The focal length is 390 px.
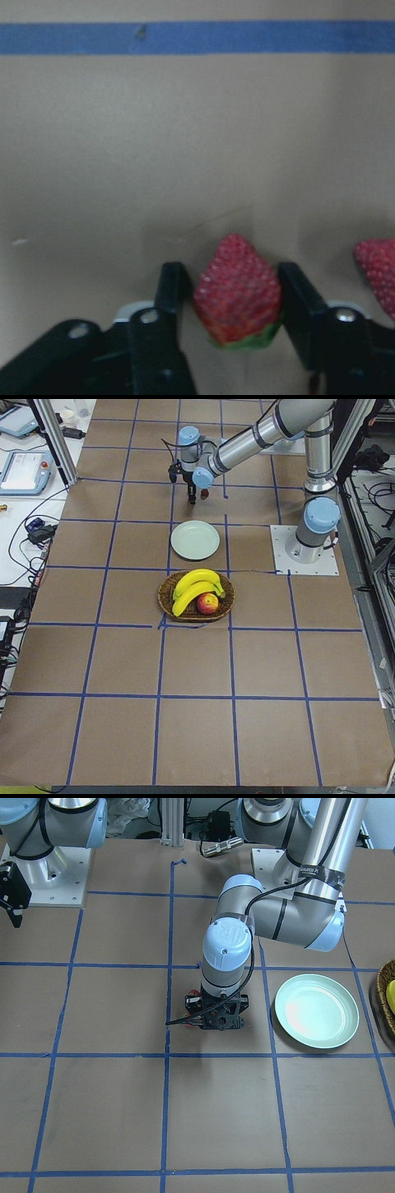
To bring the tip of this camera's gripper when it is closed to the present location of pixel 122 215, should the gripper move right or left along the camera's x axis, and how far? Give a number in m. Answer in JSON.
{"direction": "left", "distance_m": 0.042}

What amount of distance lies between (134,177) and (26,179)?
0.130 ft

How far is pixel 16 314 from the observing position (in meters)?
0.160

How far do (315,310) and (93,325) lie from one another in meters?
0.062

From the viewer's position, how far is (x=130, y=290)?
0.504 feet

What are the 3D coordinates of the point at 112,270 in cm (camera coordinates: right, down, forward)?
(-3.3, 2.8, 15.1)

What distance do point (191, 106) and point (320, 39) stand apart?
4.6 centimetres

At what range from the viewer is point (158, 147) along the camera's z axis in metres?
0.135

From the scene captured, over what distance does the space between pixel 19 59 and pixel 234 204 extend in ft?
0.289

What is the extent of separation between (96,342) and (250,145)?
0.079 m

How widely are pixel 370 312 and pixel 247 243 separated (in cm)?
6.0

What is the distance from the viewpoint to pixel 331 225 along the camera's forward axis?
0.462 feet

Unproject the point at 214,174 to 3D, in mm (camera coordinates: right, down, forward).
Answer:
(6, -8, 137)

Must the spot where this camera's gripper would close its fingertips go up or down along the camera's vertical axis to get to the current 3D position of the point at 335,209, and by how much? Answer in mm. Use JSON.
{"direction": "up", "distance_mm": 34}

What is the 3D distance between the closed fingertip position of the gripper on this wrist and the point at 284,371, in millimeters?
41

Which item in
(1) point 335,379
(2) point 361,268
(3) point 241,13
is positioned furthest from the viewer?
(2) point 361,268

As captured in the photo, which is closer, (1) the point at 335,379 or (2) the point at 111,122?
(1) the point at 335,379

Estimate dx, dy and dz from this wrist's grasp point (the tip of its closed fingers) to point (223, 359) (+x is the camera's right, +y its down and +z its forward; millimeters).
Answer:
(-3, 30, 2)

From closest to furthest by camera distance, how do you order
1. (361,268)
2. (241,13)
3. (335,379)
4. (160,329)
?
(335,379), (160,329), (241,13), (361,268)

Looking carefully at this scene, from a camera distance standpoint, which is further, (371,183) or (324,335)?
(371,183)

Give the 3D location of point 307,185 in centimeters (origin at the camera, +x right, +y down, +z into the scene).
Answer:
(3.9, -0.4, 13.7)

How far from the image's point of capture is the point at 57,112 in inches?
5.23

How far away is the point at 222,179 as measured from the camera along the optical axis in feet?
0.451

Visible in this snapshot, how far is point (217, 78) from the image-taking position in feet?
0.416

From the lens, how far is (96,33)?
124mm

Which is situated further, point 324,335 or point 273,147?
point 273,147

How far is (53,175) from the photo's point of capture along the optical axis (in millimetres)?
140
